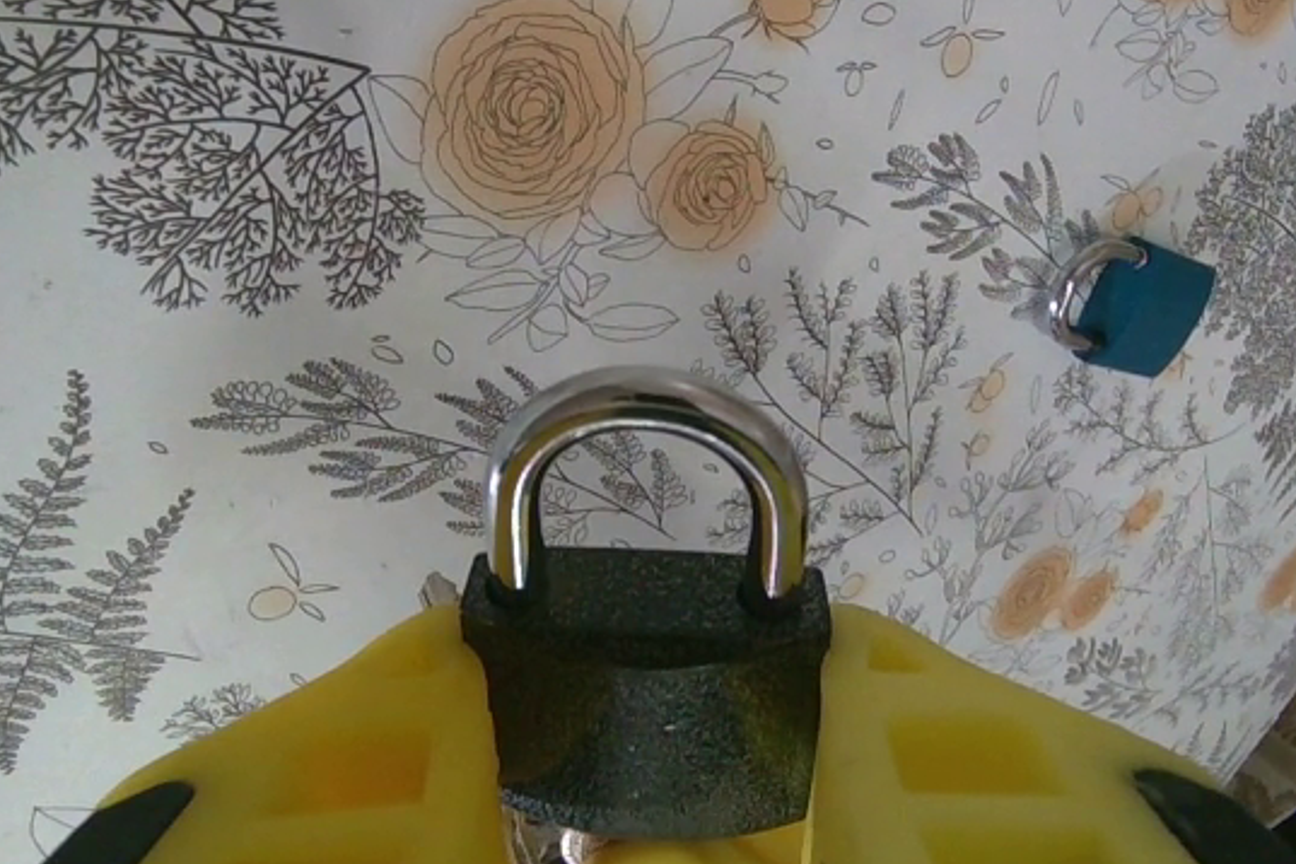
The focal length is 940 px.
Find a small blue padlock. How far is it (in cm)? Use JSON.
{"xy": [1149, 295], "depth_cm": 25.7}
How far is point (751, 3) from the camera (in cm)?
17.3
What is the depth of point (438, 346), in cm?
17.1
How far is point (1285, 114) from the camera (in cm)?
27.8
